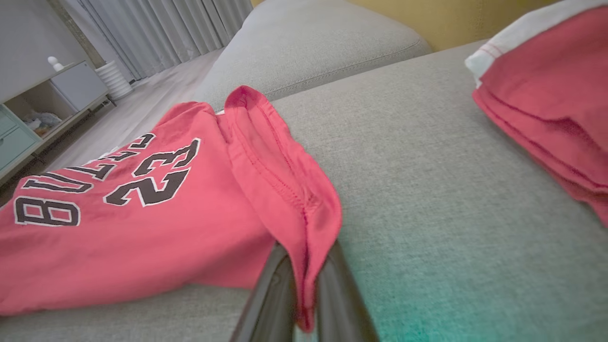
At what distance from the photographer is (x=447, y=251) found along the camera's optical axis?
0.352 ft

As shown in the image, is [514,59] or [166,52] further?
[166,52]

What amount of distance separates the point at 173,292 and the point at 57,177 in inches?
7.59

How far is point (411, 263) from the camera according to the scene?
108 mm

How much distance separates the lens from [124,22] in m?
2.765

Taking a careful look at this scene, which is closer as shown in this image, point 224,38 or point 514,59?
point 514,59

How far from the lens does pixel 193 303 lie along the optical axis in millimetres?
124

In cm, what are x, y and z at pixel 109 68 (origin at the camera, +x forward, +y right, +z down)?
(246.5, -213.1, -133.9)

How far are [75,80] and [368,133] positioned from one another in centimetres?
296.9

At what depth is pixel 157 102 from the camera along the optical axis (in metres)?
2.003

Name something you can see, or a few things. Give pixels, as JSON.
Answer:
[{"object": "folded hem", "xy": [285, 190]}]

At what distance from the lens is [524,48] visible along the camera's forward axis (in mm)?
129

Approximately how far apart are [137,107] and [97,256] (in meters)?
2.557

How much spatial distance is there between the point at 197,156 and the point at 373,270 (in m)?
0.176

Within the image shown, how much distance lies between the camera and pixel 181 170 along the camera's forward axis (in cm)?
20.3

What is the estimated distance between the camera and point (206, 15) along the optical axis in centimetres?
282.0

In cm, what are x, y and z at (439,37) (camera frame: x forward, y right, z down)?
(45.1, 26.5, -30.2)

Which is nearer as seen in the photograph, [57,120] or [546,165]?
[546,165]
